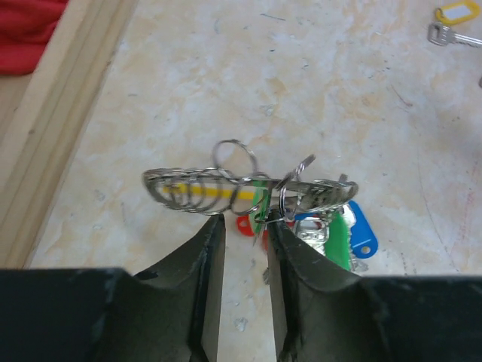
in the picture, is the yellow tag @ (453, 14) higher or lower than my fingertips higher
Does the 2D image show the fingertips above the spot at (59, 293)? yes
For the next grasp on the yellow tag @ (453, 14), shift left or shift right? right
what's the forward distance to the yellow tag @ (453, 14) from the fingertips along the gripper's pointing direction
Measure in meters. 0.229
